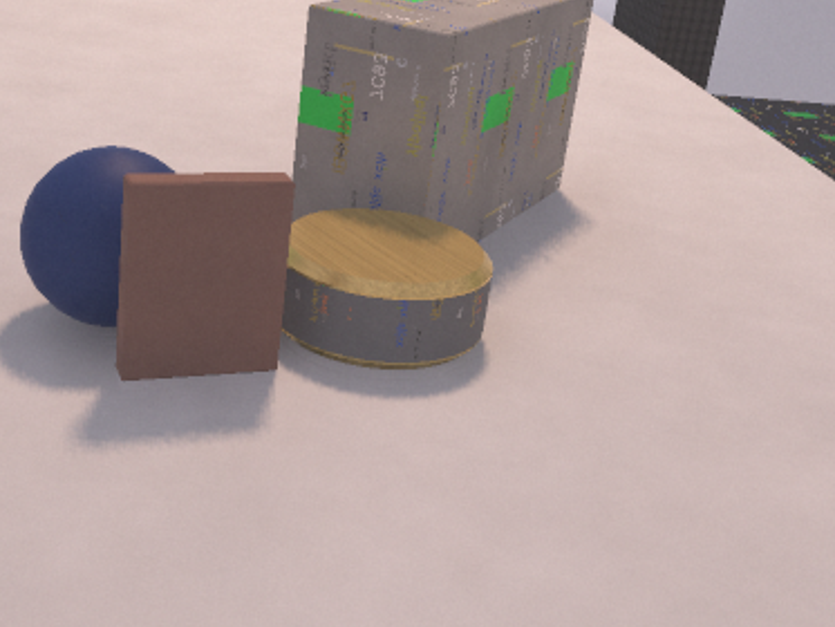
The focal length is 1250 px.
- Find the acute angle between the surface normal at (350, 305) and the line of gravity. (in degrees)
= 90
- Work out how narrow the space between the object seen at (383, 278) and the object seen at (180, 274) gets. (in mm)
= 13
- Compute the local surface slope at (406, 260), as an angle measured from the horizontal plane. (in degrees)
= 0
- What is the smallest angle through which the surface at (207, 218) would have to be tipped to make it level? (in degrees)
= 90
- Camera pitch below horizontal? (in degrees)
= 24
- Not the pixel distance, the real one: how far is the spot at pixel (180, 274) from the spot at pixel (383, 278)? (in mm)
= 75
